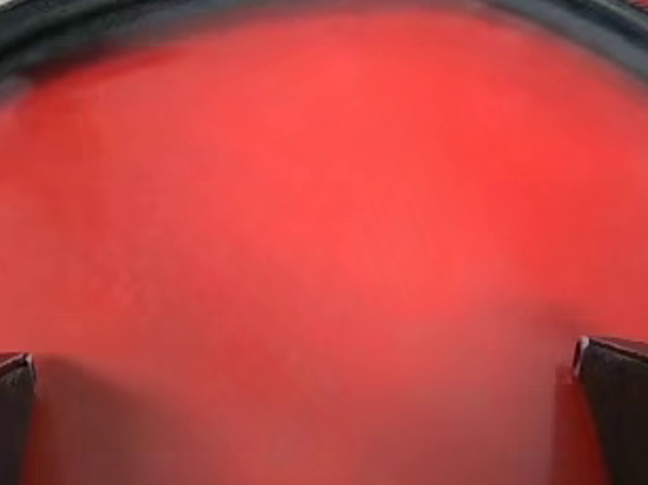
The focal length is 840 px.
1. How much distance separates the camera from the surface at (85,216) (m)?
~0.107 m
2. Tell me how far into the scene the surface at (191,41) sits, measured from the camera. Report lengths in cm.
~11.7 cm
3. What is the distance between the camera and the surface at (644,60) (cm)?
~13.0 cm
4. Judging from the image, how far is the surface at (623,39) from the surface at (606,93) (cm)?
~1.0 cm
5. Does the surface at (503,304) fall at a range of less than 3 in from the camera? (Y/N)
N
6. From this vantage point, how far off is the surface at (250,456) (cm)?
~9.7 cm
